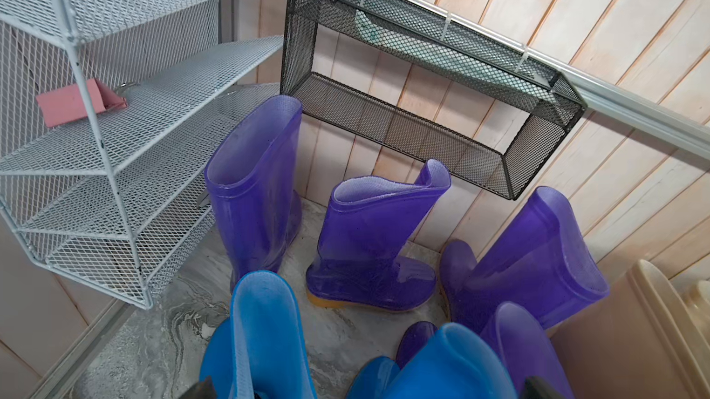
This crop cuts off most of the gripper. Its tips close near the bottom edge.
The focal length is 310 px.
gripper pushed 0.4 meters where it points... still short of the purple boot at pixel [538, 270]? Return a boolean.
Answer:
false
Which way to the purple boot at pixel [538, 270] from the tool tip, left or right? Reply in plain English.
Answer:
With respect to the fingers, the purple boot at pixel [538, 270] is located on the right.
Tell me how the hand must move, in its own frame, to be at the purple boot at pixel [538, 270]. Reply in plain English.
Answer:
The TCP reaches the purple boot at pixel [538, 270] after a tool-frame translation of 0.199 meters to the right, 0.131 meters down and 0.234 meters forward.
